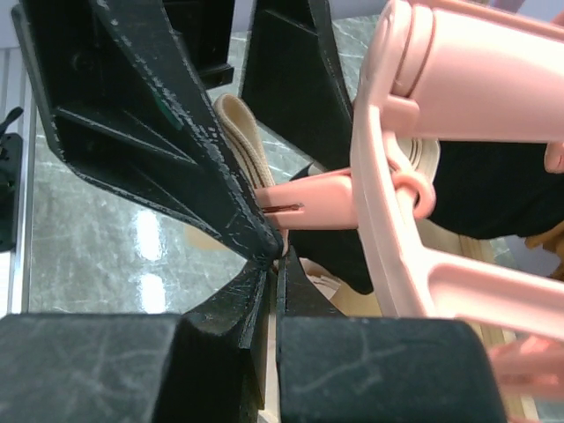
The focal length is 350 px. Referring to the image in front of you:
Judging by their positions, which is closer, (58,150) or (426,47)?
(426,47)

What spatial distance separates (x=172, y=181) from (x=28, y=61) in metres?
0.051

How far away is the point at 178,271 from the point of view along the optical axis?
1.630 feet

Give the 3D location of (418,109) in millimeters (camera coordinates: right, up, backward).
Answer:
(33, 26, -89)

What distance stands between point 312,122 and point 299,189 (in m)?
0.049

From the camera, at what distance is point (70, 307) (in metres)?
0.470

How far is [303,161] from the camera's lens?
578 mm

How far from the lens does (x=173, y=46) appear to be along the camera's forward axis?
8.9cm

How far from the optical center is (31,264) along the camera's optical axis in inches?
19.27

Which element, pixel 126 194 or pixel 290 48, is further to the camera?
pixel 290 48

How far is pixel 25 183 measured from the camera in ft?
1.748

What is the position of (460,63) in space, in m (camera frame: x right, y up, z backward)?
(0.043, 0.037, -0.086)

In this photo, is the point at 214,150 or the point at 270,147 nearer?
the point at 214,150

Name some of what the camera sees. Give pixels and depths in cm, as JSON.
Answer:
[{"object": "waistband", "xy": [240, 132], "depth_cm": 13.0}]

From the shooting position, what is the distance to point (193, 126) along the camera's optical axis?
0.301ft

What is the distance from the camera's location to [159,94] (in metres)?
0.088

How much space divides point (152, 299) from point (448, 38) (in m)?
0.487

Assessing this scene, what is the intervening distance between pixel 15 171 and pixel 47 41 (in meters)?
0.570
